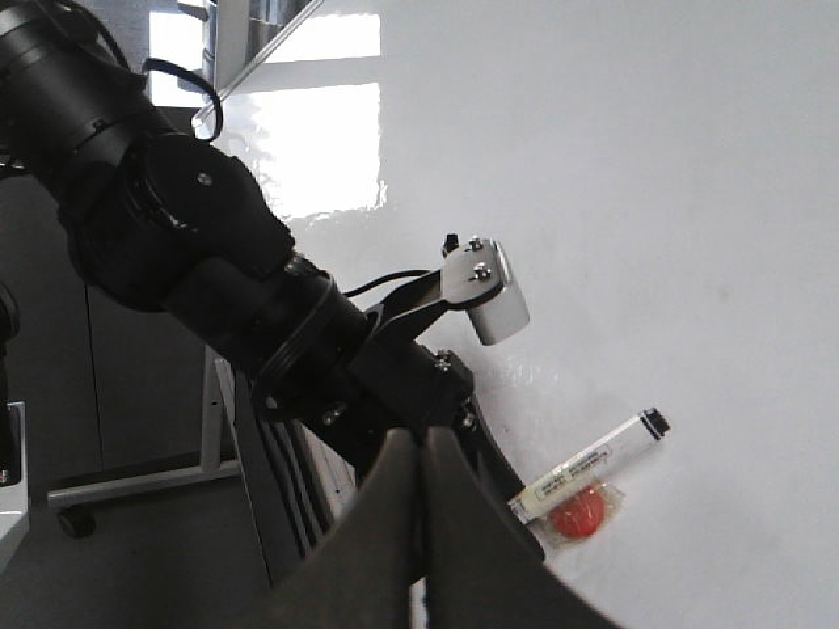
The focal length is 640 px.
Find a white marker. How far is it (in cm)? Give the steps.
Pixel: (643, 431)
Endpoints: (514, 514), (663, 418)
Size in the image = √((663 - 514)² + (514 - 418)²) = 177 px
Physical size ≈ 8.7 cm
Distance from the camera = focal length × physical size / size in the image = 640 × 8.7 / 177 = 31.5 cm
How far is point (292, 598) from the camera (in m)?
0.065
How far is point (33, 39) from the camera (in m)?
0.233
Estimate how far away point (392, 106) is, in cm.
56.9
